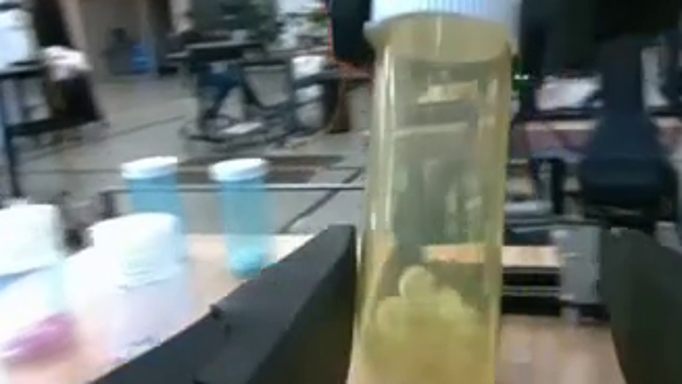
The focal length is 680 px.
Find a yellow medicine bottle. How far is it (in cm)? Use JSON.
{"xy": [428, 213], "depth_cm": 10.2}
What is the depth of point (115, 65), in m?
5.300
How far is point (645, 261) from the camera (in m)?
0.092
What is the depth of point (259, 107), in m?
5.805
